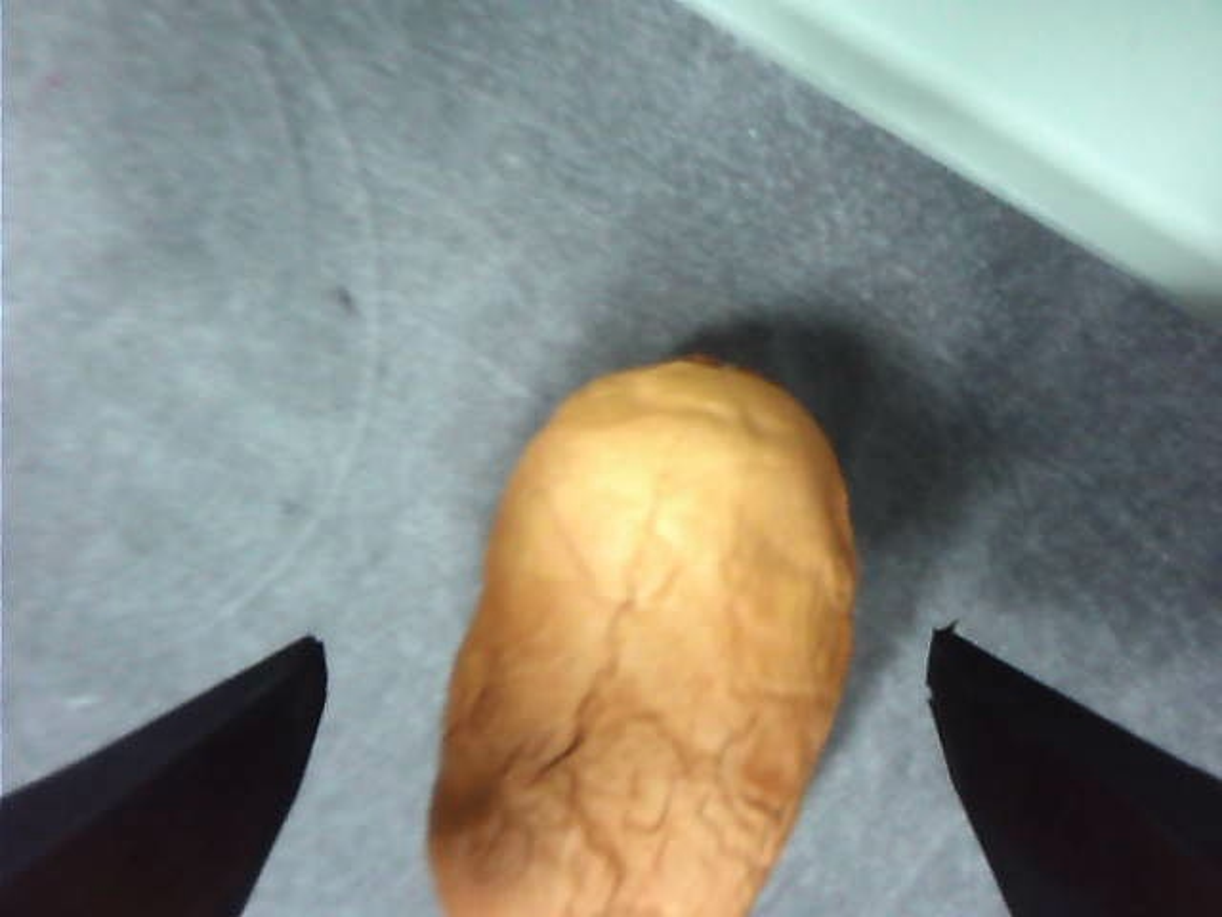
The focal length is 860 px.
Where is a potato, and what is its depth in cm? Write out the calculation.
Location: (652, 667)
Endpoints: (478, 610), (835, 709)
Span in pixels = √((835 - 478)² + (709 - 610)²) = 370 px
Actual span ≈ 4.8 cm
Distance from the camera = focal length · actual span / span in pixels = 860 · 4.8 / 370 = 11.2 cm
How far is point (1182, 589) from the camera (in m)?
0.136
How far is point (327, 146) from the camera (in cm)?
15.0
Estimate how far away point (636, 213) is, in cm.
14.3
